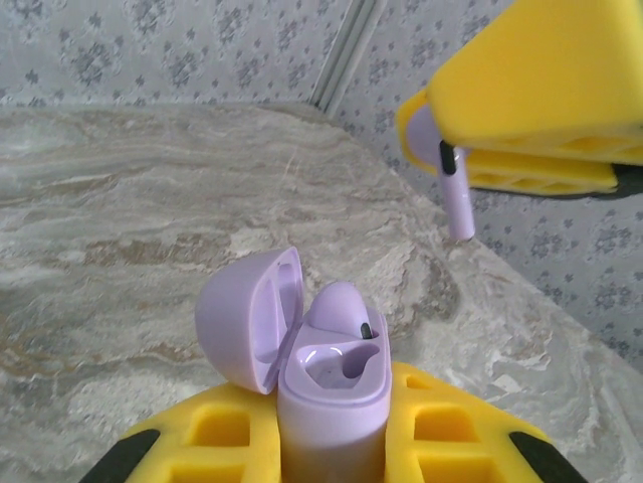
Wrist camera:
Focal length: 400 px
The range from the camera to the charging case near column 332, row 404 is 6.2 centimetres.
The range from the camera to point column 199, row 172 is 42.9 centimetres.
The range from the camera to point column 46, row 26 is 38.2 centimetres.
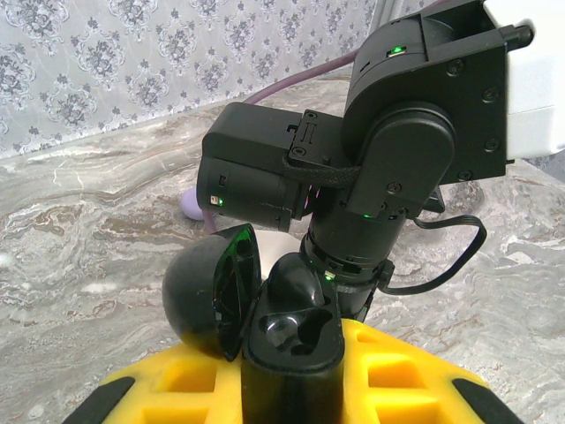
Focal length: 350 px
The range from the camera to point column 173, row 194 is 45.7 centimetres.
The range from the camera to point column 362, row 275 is 22.3 centimetres.
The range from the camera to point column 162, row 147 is 52.1 centimetres.
